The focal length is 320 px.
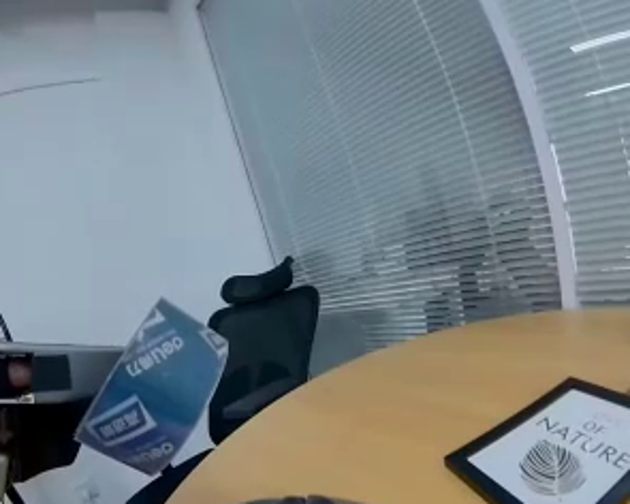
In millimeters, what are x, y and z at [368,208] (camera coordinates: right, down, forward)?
(165, -138, 1022)

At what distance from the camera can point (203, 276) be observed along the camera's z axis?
1.368 m

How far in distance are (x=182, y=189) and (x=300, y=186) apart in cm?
56.0

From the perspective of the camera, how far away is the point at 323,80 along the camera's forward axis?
1.041 meters

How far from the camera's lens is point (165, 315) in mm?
147

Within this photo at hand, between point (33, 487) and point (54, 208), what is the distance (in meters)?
1.135

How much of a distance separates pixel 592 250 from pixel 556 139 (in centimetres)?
24.3

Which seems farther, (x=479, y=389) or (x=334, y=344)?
(x=334, y=344)

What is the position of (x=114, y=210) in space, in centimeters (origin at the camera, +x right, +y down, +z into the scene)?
(-81.7, -20.5, 123.0)

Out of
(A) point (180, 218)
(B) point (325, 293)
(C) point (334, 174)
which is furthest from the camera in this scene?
(A) point (180, 218)

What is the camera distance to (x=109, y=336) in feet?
3.653

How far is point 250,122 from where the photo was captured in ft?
4.429

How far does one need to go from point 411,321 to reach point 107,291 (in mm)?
1143

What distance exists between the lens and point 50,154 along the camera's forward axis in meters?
1.131

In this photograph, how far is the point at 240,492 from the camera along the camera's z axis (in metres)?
0.297

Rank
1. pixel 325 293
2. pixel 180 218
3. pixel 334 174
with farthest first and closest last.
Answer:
1. pixel 180 218
2. pixel 325 293
3. pixel 334 174

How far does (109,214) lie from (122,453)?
53.43 inches

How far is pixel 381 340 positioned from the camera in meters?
1.074

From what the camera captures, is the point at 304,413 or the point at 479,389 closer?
the point at 479,389

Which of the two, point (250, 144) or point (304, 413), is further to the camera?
point (250, 144)

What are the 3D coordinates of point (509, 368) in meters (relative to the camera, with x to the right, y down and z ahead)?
(0.300, 0.163, 0.429)

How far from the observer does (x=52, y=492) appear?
0.825m

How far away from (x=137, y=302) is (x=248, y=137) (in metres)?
0.825
